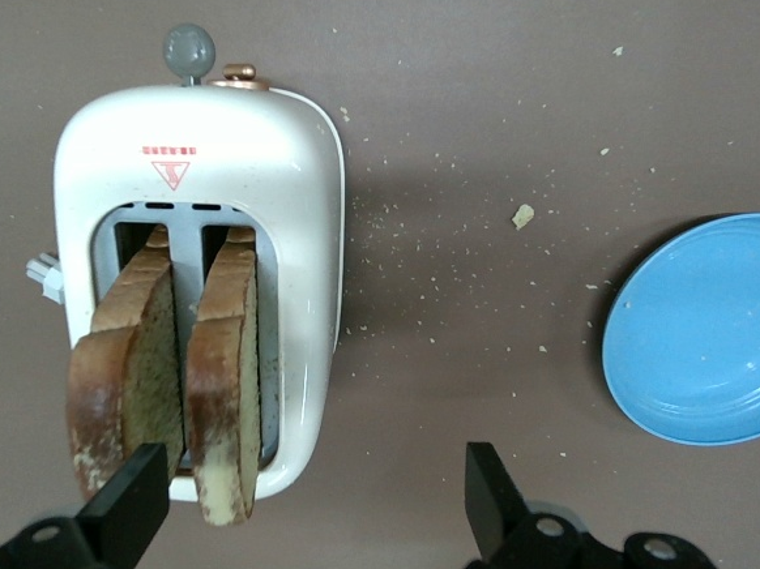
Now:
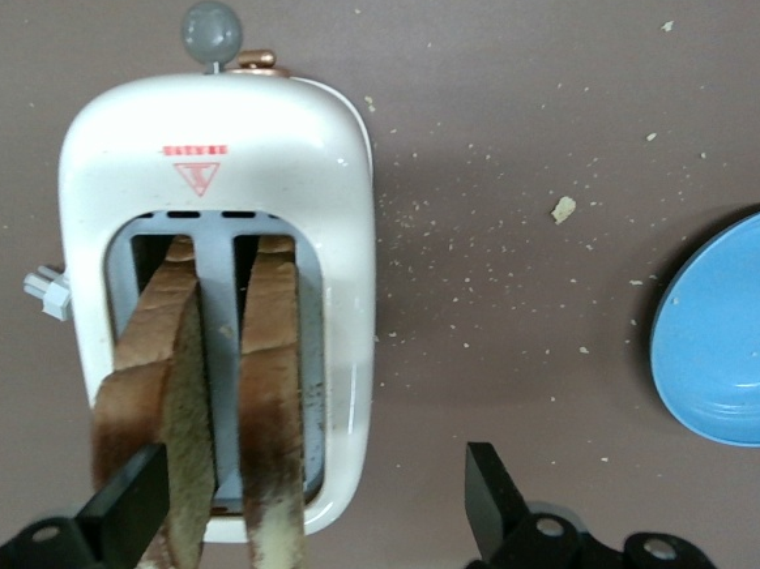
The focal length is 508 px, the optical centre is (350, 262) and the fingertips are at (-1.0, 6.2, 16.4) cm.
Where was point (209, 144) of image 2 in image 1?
[181, 146]
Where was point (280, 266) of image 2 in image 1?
[241, 253]
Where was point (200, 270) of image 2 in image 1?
[173, 255]
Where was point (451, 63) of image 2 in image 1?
[419, 79]
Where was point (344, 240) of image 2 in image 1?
[296, 232]
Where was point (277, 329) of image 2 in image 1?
[228, 302]
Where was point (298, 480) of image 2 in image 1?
[238, 427]
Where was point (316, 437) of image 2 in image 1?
[273, 408]
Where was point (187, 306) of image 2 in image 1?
[158, 283]
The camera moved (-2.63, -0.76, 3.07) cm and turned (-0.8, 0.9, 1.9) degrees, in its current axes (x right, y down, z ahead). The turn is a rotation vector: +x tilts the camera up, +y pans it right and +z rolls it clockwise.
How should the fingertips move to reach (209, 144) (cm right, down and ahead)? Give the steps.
Match in image 1: (181, 146)
Lens distortion: small
Without the rotation = (181, 146) rotated by (0.8, -0.9, -1.9) degrees = (168, 144)
Parallax in x = 168 - 209 = -41 px
Pixels from centre = 168 - 350 = -182 px
Depth = (focal length * move right - pixels from centre * move ahead) / parallax = (508 * (-2.63) - (-182) * 3.07) / (-41) = (-1336.04 - (-558.74)) / (-41) = -777.3 / (-41) = 19.0 cm
Right of the camera = (x - centre x) * depth / focal length = (209 - 350) * 19.0 / 508 = -5.3 cm
Down from the camera = (y - centre y) * depth / focal length = (144 - 262) * 19.0 / 508 = -4.4 cm
Offset = (right, down, depth) - fingertips = (-5.3, -4.4, 19.0) - (-1.0, 6.2, 16.4) = (-4.3, -10.6, 2.6) cm
If I closed now, would that point be between the fingertips? no
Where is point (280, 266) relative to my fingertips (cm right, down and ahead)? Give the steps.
Match in image 1: (241, 253)
Lens distortion: small
Without the rotation = (241, 253) rotated by (0.8, -0.9, -1.9) degrees = (232, 250)
Parallax in x = 232 - 280 = -48 px
Pixels from centre = 232 - 350 = -118 px
Depth = (focal length * move right - pixels from centre * move ahead) / parallax = (508 * (-2.63) - (-118) * 3.07) / (-48) = (-1336.04 - (-362.26)) / (-48) = -973.78 / (-48) = 20.3 cm
Right of the camera = (x - centre x) * depth / focal length = (280 - 350) * 20.3 / 508 = -2.8 cm
Down from the camera = (y - centre y) * depth / focal length = (266 - 262) * 20.3 / 508 = 0.2 cm
Offset = (right, down, depth) - fingertips = (-2.8, 0.2, 20.3) - (-1.0, 6.2, 16.4) = (-1.8, -6.0, 3.9) cm
If I closed now, would that point be between the fingertips? no
